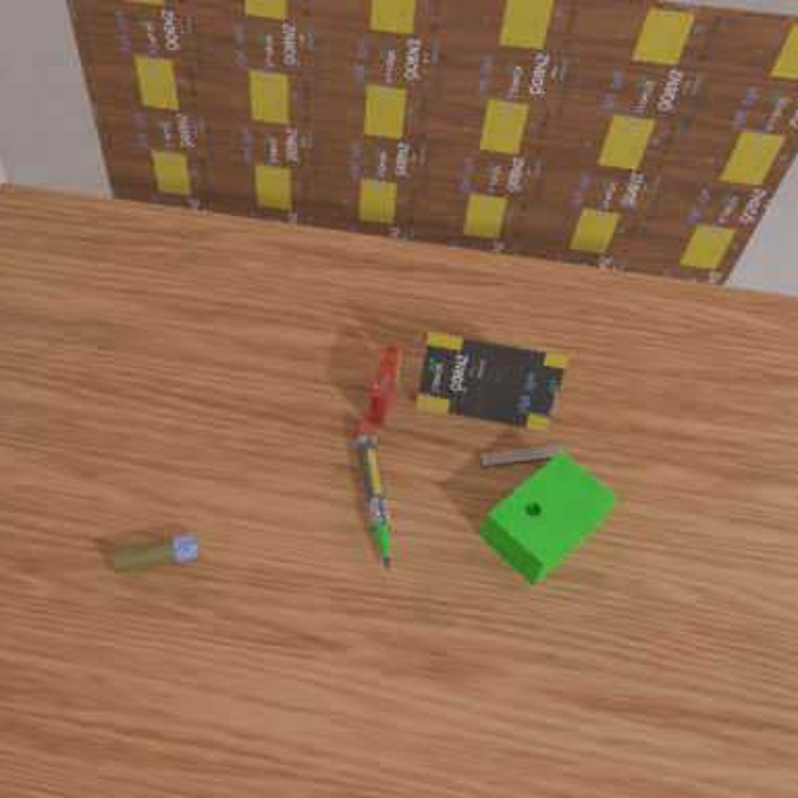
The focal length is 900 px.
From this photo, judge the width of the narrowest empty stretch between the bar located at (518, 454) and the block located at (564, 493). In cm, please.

1.5

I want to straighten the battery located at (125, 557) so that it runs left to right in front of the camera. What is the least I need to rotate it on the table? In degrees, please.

15

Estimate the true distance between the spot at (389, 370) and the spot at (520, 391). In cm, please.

12.2

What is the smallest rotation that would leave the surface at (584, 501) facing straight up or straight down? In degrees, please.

0

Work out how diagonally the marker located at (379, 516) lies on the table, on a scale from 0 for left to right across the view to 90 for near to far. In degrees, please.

80

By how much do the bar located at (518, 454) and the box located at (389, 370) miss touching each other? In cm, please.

9.4

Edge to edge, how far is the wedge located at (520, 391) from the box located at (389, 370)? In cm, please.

2.3

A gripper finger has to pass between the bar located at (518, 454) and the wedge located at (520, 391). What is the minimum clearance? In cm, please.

1.9

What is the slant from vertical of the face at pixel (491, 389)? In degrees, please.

16

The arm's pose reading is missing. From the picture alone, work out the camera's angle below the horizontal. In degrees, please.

54

